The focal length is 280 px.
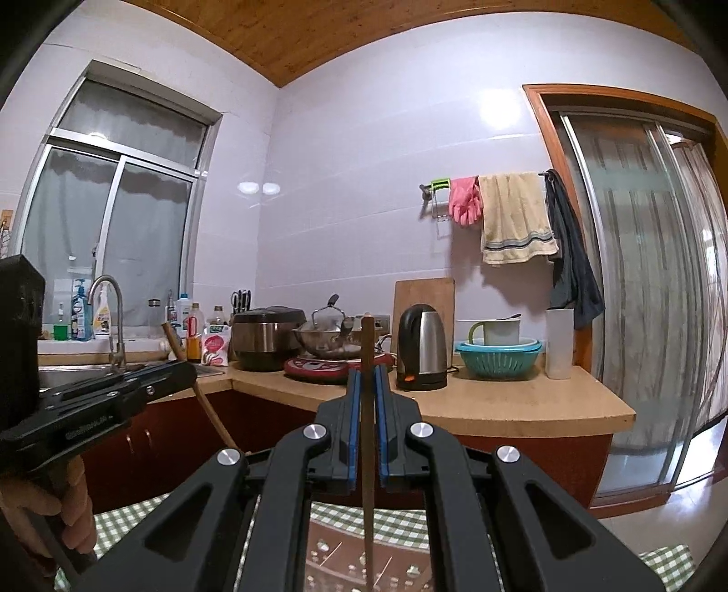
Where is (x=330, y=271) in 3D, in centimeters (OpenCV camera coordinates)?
(-18.2, -17.8, 138.5)

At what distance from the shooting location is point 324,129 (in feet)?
4.83

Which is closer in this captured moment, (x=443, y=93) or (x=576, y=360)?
(x=576, y=360)

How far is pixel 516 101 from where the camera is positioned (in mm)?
926

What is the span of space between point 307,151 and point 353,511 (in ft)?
5.85

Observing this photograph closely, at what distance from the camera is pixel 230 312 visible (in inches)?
49.51

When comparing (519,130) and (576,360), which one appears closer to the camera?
(576,360)

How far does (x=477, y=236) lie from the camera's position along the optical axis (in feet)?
3.45

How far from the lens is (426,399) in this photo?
0.65 meters

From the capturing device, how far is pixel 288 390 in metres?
0.75

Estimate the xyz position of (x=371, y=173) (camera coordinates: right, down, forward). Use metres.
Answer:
(0.024, -0.673, 1.298)

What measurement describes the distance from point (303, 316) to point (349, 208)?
0.59m

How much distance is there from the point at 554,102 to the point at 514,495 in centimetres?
159.9

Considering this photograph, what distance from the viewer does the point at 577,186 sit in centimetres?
90.4

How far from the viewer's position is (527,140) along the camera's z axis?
0.92 metres

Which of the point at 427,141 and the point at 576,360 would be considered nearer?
the point at 576,360

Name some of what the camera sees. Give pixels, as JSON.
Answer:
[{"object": "sliding door", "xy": [637, 295]}, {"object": "basket", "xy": [341, 560]}, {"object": "sink", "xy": [82, 373]}]

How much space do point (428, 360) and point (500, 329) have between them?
0.29 m
